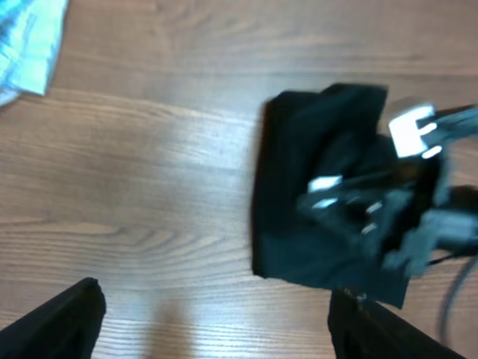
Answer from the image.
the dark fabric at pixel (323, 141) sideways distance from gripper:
right: 13.8 cm
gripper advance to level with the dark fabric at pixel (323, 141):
33.2 cm
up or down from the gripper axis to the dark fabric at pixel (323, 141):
down
